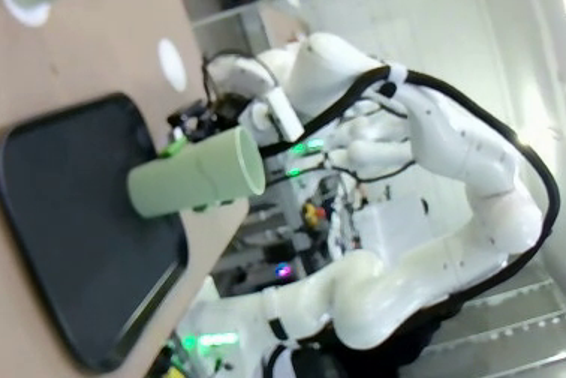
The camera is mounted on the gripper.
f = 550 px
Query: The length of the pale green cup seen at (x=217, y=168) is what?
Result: 180 mm
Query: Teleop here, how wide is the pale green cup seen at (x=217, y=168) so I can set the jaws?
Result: 77 mm
